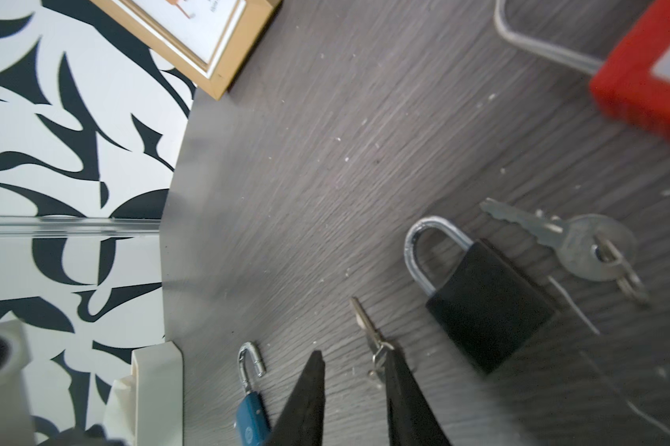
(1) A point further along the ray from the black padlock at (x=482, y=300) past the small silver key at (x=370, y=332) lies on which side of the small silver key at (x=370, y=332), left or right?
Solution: Left
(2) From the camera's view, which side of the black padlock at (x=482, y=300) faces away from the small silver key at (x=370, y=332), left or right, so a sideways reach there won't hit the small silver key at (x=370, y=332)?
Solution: Right
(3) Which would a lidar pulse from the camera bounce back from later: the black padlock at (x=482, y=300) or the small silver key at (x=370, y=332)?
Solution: The small silver key
